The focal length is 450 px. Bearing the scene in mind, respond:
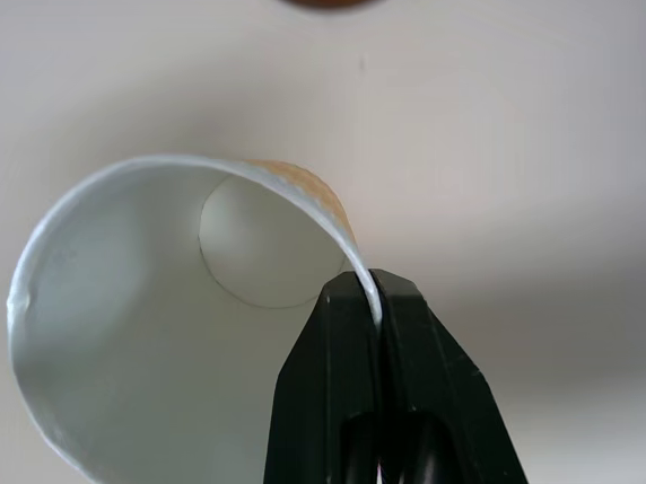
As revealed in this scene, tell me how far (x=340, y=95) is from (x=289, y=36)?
42 mm

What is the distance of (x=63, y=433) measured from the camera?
0.077 m

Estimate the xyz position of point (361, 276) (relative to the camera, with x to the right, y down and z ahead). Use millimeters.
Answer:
(7, 6, 78)

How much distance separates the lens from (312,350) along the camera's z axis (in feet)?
0.219

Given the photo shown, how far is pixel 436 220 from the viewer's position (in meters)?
0.213

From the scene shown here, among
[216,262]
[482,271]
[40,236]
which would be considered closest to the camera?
[40,236]

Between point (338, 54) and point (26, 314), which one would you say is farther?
point (338, 54)

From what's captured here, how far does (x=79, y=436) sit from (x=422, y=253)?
166 millimetres

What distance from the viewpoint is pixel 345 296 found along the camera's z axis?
77 mm

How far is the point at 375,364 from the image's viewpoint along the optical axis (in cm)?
6.8

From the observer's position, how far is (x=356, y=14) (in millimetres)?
222

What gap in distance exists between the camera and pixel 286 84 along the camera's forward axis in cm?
22.7

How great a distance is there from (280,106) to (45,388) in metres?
0.179

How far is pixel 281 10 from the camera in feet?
0.750

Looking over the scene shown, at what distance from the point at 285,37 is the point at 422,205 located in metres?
0.111

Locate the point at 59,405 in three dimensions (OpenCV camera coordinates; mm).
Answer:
(-48, 30, 79)

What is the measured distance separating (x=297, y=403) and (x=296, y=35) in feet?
0.689

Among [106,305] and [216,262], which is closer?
[106,305]

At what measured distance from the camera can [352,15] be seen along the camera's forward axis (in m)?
0.222

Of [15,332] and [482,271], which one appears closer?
[15,332]

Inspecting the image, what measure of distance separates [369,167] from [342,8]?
8.1cm

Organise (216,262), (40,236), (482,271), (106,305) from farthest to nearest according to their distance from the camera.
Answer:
1. (482,271)
2. (216,262)
3. (106,305)
4. (40,236)

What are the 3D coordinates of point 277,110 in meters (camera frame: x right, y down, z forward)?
(-0.023, -0.067, 0.227)
